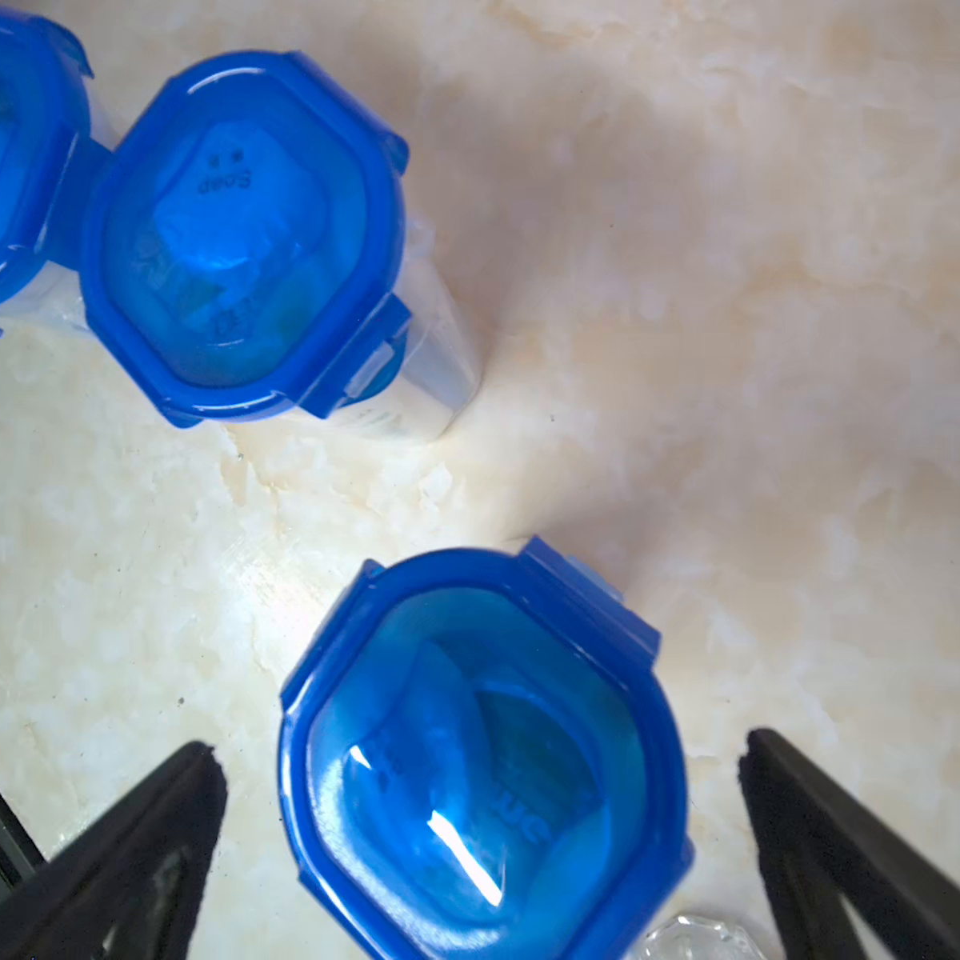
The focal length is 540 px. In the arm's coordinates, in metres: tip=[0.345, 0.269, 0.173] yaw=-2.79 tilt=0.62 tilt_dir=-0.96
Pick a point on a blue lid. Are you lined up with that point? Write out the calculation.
Blue lid: at (483, 848)
Going straight down, the gripper lands at: (499, 732)
Offset right in the image ≈ -0.003 m
Offset up in the image ≈ -0.021 m
Image right, in the arm's axes = (cos(yaw), sin(yaw)) = (cos(-2.79), sin(-2.79)) = (-0.939, -0.344)
Image up, in the arm's axes = (-sin(yaw), cos(yaw)) = (0.344, -0.939)
Move = offset right × image right + offset up × image up = -0.003 × (-0.939, -0.344) + (-0.021) × (0.344, -0.939) = (-0.004, 0.021) m
Goal = tip + move = (0.345, 0.269) + (-0.004, 0.021) = (0.341, 0.290) m
Length of the move = √((-0.004)² + 0.021²) = 0.021 m
Lined up (within 0.02 m)? 0.021 ≥ 0.02, so no
